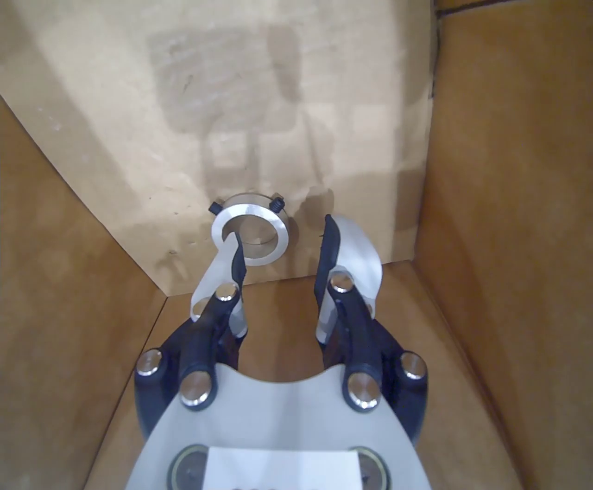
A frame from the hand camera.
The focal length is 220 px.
**Distance from camera: which is greater, the box walls seen at 501,231 or point 293,94? Return JSON.**
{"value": "point 293,94"}

**Give me the depth of point 365,66. Measure in centimetres. Roughly is fine. Return JSON.**
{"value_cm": 9}

**Range to point 362,324? Measure in centimetres. Roughly is fine. Return JSON.**
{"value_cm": 7}

**How far into the scene is point 446,277, counting from the camera? Measure in centimetres. Roughly is fine. Return JSON.**
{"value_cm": 12}

